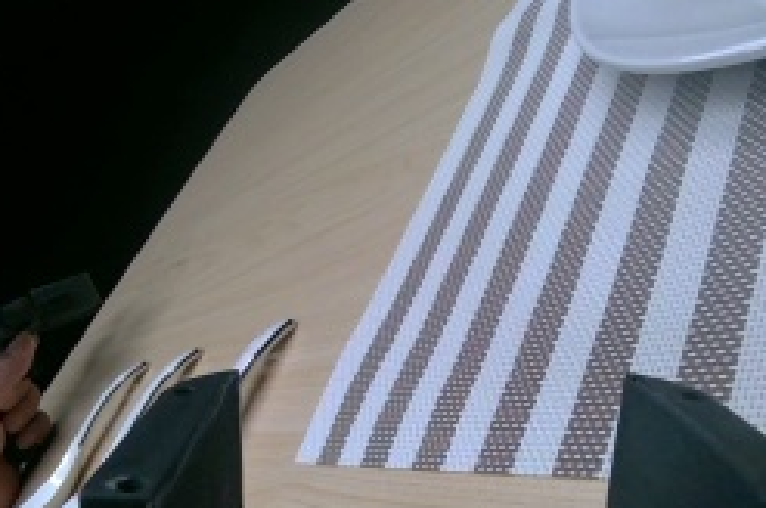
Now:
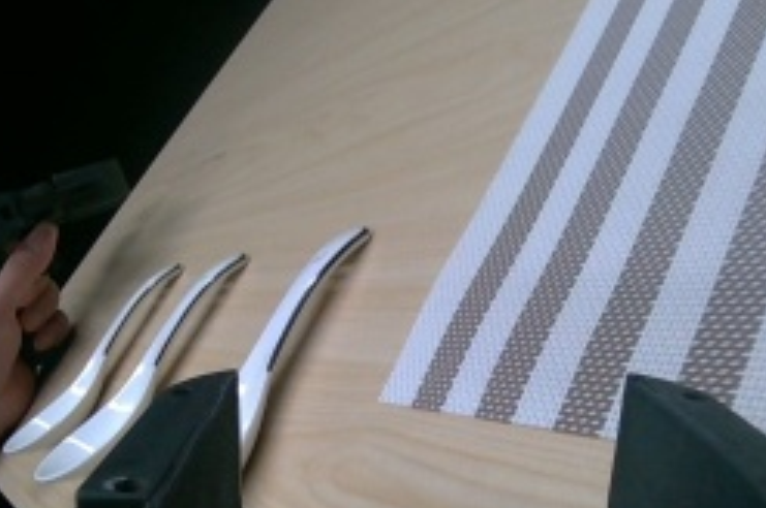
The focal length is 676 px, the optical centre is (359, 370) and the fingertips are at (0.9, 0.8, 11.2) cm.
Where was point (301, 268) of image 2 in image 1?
[240, 355]
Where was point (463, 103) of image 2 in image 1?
[368, 210]
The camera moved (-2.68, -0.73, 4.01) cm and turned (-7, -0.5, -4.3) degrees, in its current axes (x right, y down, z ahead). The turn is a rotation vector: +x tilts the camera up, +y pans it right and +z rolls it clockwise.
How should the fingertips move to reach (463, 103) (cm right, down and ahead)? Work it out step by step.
Match in image 1: (368, 210)
Lens distortion: small
With the camera's turn undone = (368, 210) rotated by (7, 0.5, 4.3) degrees = (390, 121)
Parallax in x = 390 - 463 = -73 px
Pixels from centre = 390 - 359 = 31 px
Depth = (focal length * move right - pixels from centre * move ahead) / parallax = (676 * (-2.68) - 31 * 4.01) / (-73) = (-1811.68 - 124.31) / (-73) = -1935.99 / (-73) = 26.5 cm
Right of the camera = (x - centre x) * depth / focal length = (463 - 359) * 26.5 / 676 = 4.1 cm
Down from the camera = (y - centre y) * depth / focal length = (103 - 370) * 26.5 / 676 = -10.5 cm
Offset = (right, down, depth) - fingertips = (4.1, -10.5, 26.5) - (0.9, 0.8, 11.2) = (3.2, -11.3, 15.3) cm
Between the fingers? no
